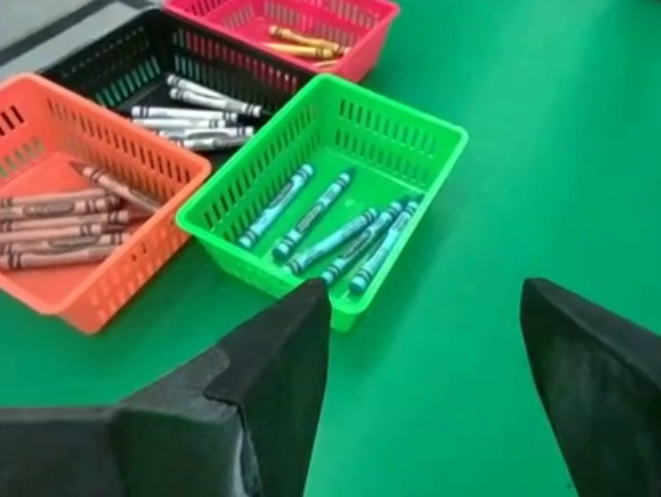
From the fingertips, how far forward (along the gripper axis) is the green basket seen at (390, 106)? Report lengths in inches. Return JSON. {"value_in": 10.0}
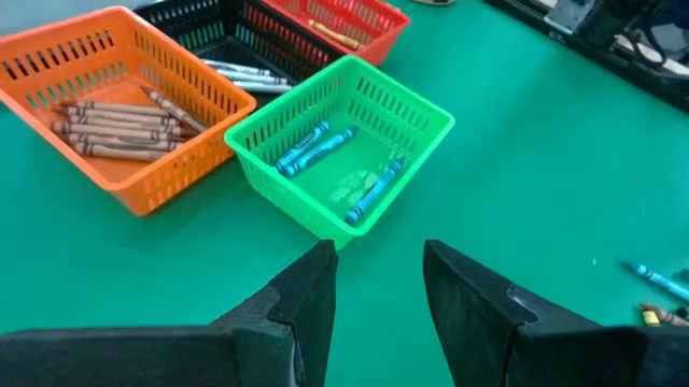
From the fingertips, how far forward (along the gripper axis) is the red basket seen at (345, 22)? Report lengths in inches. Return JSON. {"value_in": 14.6}
